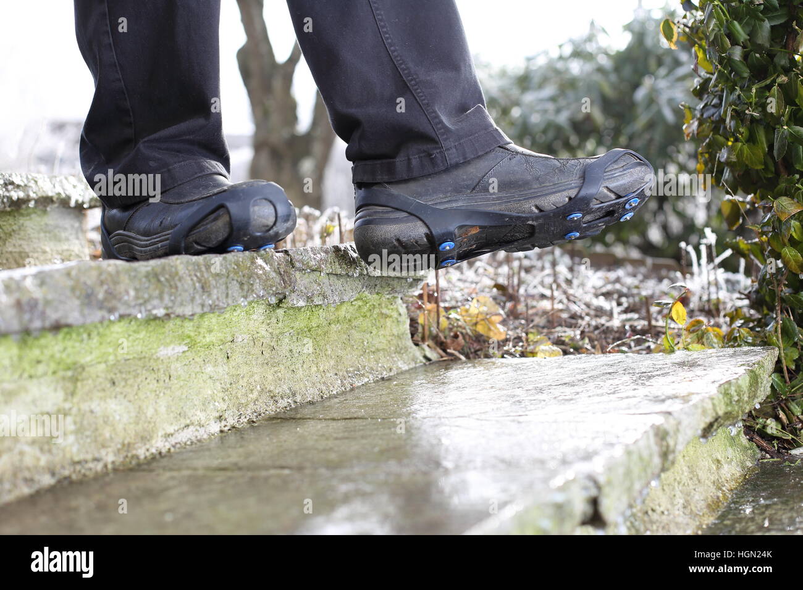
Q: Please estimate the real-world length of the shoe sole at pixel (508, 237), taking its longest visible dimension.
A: 0.294 metres
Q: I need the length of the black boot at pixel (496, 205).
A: 0.296 metres
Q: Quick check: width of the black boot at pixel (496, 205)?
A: 0.097 metres
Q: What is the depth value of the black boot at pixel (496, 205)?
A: 1.038 metres
